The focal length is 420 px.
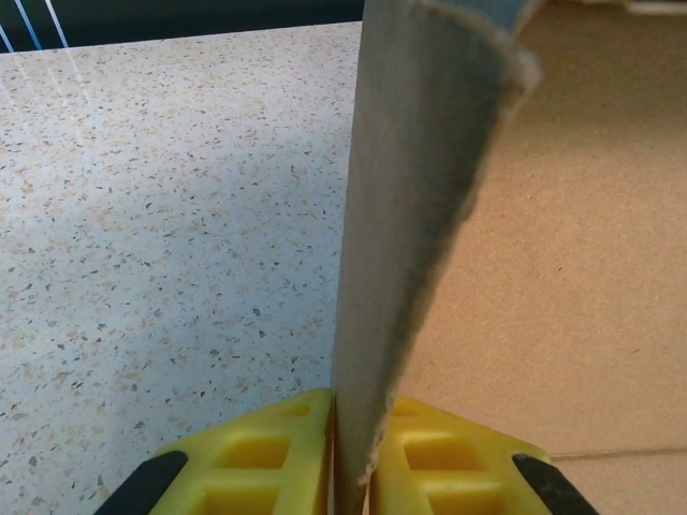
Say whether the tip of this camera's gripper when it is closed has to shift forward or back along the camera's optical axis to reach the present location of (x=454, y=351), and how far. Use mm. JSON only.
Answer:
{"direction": "forward", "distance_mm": 40}

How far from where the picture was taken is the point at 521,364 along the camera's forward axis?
0.141 m

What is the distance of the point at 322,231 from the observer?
23.3 centimetres

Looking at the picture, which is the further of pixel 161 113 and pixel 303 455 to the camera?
pixel 161 113

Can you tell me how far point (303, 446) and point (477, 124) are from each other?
0.175 feet

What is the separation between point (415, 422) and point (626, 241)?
0.093 m

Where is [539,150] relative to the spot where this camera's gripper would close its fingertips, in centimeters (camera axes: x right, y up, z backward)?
(4.9, 6.2, -1.4)

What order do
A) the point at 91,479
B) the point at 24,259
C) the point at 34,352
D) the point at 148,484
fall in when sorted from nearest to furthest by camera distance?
the point at 148,484 < the point at 91,479 < the point at 34,352 < the point at 24,259

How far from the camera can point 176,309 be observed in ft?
0.636

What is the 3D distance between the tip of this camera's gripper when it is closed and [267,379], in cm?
9.5

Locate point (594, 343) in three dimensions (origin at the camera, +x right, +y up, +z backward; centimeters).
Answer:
(8.5, -3.0, -14.1)

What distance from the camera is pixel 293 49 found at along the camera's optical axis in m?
0.351

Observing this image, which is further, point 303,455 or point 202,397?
point 202,397

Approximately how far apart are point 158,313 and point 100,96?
18.3 cm

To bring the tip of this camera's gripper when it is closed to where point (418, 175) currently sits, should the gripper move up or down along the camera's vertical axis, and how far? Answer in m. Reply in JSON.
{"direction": "up", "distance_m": 0.043}

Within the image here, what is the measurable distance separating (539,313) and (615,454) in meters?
0.085

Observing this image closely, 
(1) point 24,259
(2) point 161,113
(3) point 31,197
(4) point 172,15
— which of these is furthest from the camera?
(4) point 172,15

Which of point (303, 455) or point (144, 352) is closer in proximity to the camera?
point (303, 455)

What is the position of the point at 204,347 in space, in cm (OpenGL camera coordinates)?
(-6.2, -4.0, -18.5)

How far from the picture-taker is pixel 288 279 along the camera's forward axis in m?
0.211

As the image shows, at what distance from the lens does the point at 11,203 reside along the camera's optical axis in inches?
8.62

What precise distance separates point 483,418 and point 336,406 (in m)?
0.087

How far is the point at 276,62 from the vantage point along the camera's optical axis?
0.335m

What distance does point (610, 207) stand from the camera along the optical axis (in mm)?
117

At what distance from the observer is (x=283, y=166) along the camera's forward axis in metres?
0.261

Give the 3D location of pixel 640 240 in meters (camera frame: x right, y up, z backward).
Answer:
(0.089, 0.005, -0.123)
